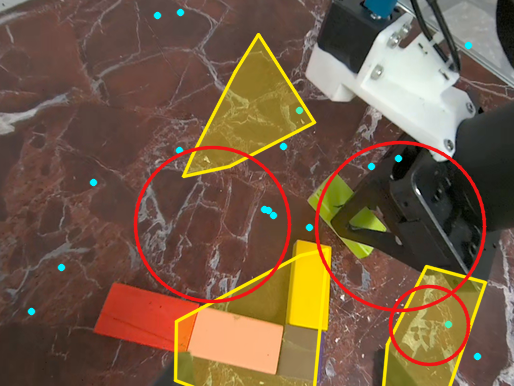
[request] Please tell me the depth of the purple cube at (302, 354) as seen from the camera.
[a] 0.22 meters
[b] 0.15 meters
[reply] a
